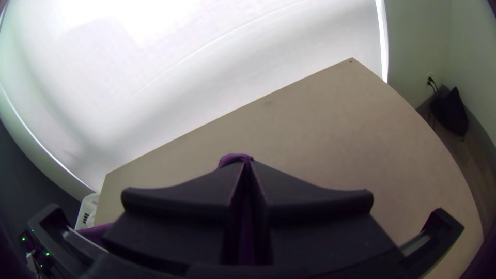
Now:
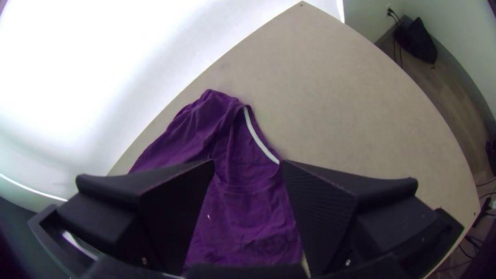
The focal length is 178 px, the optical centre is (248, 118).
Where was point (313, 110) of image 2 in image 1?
[345, 161]
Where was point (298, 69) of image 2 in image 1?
[338, 120]
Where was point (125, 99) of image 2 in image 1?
[165, 105]
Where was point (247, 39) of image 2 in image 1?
[295, 83]
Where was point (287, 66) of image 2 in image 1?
[327, 116]
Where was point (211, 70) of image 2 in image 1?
[255, 104]
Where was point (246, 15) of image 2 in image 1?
[298, 61]
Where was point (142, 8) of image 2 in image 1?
[207, 25]
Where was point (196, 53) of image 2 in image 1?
[244, 85]
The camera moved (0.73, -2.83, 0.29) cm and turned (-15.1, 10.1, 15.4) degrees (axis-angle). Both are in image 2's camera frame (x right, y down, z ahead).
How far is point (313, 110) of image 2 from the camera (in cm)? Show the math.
Match in image 1: (345, 161)
Lens distortion: too large to triangulate
Estimated depth ≈ 31.7 cm
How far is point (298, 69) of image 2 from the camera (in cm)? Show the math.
Match in image 1: (338, 120)
Lens distortion: too large to triangulate
Estimated depth ≈ 36.0 cm
